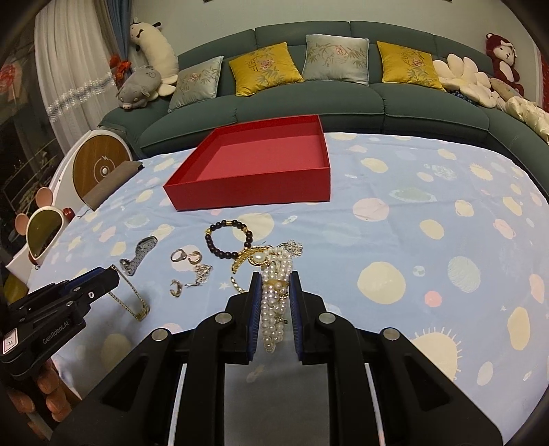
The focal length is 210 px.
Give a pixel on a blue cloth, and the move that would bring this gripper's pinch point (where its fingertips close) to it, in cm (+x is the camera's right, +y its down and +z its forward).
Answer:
(428, 240), offset (17.4, -1.6, 6.4)

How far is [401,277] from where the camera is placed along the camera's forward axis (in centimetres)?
17.2

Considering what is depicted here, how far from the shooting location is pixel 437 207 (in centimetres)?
22.5

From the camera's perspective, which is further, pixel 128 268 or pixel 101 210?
pixel 101 210

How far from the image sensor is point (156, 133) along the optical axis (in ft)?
3.423

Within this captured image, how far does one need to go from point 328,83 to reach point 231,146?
34.02 inches

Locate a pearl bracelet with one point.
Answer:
(274, 292)

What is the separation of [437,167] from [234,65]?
4.599 feet

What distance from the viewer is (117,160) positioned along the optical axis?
99.5cm

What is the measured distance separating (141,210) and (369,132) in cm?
97.1

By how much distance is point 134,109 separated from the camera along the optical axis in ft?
3.397

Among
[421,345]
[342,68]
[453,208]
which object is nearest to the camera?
[421,345]

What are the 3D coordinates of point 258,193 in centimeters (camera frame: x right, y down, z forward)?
(-2.1, -3.8, 27.3)

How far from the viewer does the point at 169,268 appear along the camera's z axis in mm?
233

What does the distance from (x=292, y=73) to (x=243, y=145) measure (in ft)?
3.154

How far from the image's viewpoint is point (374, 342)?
0.062m

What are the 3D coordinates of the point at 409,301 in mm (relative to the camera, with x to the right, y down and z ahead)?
(122, 71, 153)

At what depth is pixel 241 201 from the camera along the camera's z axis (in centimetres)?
28.7

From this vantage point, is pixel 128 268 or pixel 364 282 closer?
pixel 364 282
